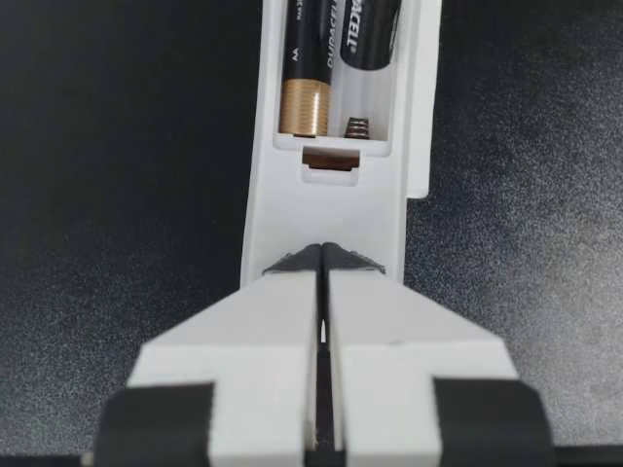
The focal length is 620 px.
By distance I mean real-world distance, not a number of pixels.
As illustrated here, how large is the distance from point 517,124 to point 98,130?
134mm

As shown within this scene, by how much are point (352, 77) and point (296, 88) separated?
0.064 ft

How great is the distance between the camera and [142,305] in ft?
0.650

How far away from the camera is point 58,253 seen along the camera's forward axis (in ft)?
0.651

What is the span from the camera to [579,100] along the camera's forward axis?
7.81 inches

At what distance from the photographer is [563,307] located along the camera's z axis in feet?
0.649

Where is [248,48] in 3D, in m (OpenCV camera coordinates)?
(-0.026, -0.058, 0.198)

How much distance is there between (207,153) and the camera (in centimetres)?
19.8

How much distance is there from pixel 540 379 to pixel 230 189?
4.57 inches

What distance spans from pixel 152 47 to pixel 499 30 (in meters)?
0.111

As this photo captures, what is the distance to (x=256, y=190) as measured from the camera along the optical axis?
0.561 ft

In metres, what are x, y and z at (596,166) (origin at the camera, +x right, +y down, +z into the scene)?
(0.085, -0.020, 0.198)

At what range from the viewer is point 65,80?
198 millimetres

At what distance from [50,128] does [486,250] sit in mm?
144

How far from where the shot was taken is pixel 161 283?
198 millimetres

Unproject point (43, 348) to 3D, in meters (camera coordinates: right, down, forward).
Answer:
(-0.092, 0.038, 0.199)

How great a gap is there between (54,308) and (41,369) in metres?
0.020

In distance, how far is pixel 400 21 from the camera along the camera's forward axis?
0.176 m
